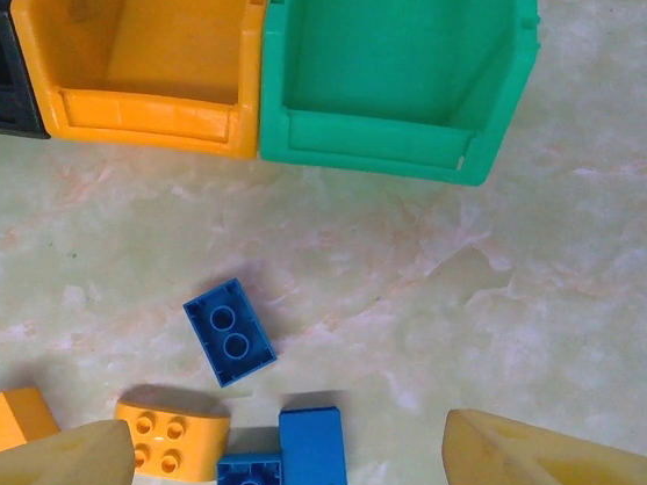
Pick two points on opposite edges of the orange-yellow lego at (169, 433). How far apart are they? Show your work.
Actual span ~ 3.2 cm
Edge pixels: (161, 477), (174, 410)
Apparent span = sqrt((174 - 161)**2 + (477 - 410)**2) = 68 px
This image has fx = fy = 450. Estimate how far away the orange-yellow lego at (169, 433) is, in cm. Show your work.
Distance = focal length * actual span / apparent span = 450 * 3.2 / 68 = 21.2 cm
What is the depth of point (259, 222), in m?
0.269
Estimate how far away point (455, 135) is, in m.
0.226
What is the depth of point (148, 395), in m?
0.252
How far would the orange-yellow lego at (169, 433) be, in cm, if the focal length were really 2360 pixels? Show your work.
Distance = focal length * actual span / apparent span = 2360 * 3.2 / 68 = 111.1 cm
